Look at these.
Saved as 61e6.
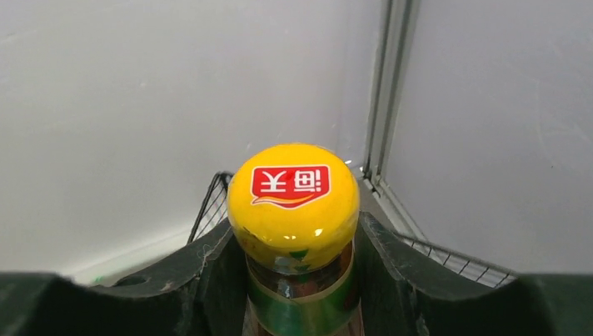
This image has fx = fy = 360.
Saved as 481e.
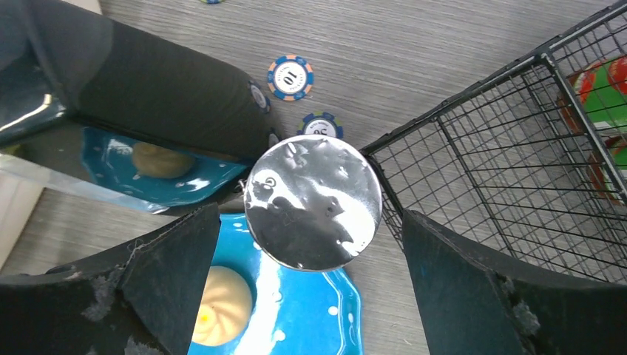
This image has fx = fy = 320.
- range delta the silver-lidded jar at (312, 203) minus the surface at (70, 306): 7.0 centimeters
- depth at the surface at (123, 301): 7.7 centimeters
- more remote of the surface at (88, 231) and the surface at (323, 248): the surface at (88, 231)
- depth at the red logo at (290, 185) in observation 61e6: 8.9 centimeters
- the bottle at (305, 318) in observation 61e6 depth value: 10.5 centimeters
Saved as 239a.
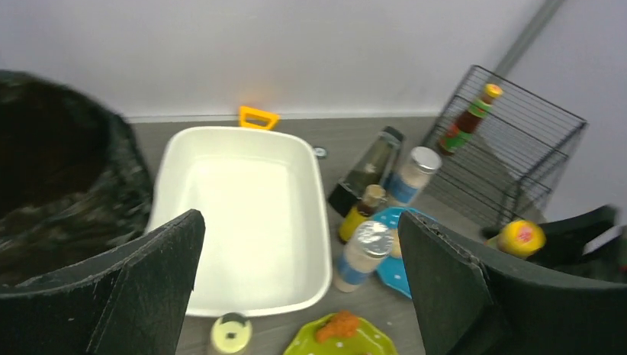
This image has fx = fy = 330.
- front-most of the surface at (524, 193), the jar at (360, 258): the jar at (360, 258)
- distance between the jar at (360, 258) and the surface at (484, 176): 54.1 centimeters
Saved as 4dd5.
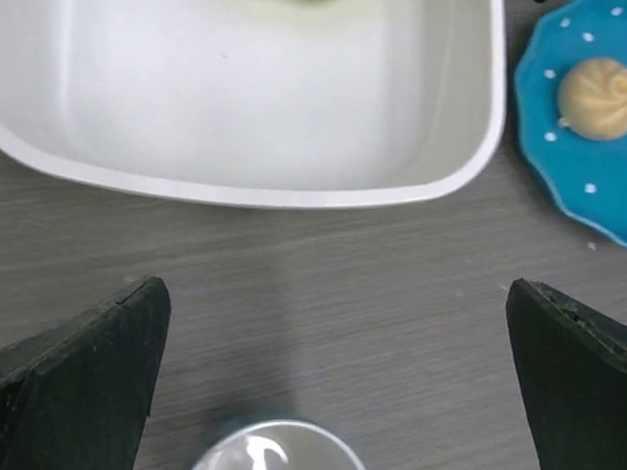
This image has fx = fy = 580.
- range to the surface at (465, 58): 34.2 centimeters
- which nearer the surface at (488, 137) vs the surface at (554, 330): the surface at (554, 330)
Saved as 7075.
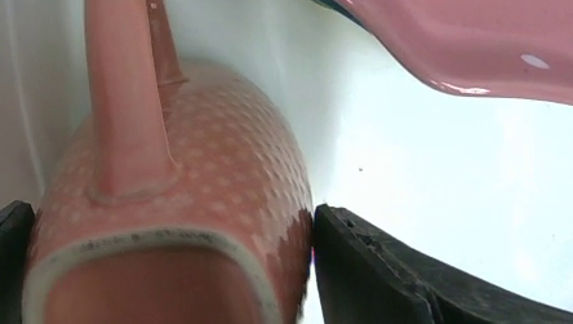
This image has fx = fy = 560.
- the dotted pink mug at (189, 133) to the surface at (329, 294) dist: 5.3 centimeters
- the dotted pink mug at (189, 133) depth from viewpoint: 11.8 centimeters
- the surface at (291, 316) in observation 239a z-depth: 52.7 centimeters
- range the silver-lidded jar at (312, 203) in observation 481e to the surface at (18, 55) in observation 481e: 9.9 centimeters
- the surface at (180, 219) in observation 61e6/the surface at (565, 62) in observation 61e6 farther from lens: the surface at (180, 219) in observation 61e6
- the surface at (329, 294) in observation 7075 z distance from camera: 13.7 centimeters
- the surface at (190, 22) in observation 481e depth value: 28.0 centimeters
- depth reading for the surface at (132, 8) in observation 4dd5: 35.5 centimeters
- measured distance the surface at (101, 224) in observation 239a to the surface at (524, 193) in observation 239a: 91.5 centimeters
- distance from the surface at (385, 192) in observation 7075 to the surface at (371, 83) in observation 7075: 4.2 centimeters
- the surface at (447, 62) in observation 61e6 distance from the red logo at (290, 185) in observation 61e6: 36.0 centimeters
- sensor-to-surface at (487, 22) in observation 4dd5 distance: 32.3 centimeters
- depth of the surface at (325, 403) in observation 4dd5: 34.4 centimeters
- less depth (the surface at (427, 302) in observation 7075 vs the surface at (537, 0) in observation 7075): the surface at (427, 302) in observation 7075
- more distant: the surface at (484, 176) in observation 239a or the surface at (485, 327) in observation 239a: the surface at (484, 176) in observation 239a
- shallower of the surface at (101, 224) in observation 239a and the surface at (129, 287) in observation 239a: the surface at (129, 287) in observation 239a
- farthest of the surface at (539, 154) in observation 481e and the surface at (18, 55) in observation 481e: the surface at (539, 154) in observation 481e
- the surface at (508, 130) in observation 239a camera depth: 94.4 centimeters
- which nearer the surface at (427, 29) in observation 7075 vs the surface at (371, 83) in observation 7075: the surface at (427, 29) in observation 7075
